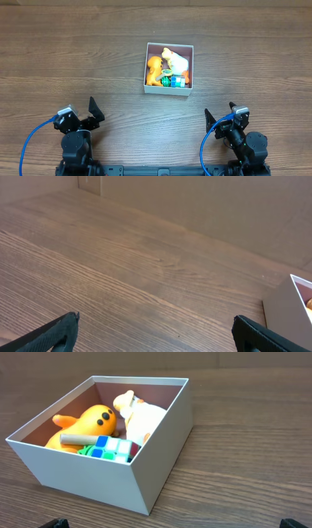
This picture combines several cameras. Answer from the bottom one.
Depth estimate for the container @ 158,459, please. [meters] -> about 0.269 meters
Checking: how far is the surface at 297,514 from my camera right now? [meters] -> about 0.232 meters
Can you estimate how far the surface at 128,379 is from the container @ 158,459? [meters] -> about 0.181 meters
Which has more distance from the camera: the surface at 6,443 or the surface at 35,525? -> the surface at 6,443
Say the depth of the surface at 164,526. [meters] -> about 0.252 meters
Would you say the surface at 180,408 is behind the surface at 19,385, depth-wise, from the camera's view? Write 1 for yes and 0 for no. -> 0
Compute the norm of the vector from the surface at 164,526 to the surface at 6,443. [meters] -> about 0.395 meters
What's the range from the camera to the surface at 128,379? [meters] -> about 0.386 meters
